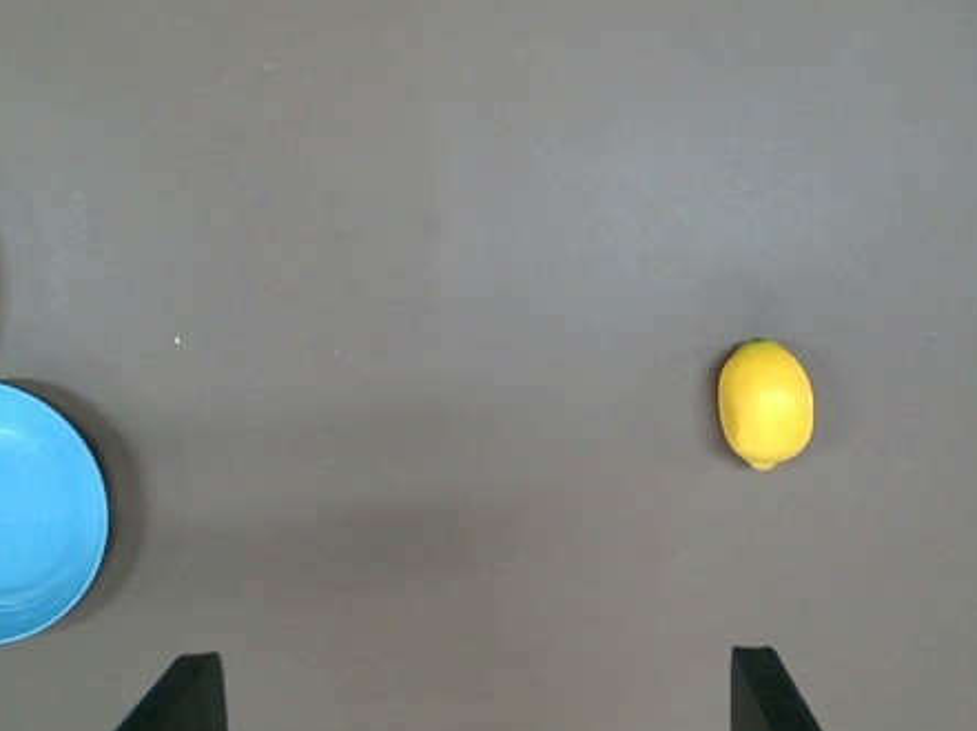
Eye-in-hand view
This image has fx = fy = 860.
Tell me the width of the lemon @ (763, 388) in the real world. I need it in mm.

62mm

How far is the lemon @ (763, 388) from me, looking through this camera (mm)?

581mm

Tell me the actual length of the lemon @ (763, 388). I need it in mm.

89mm

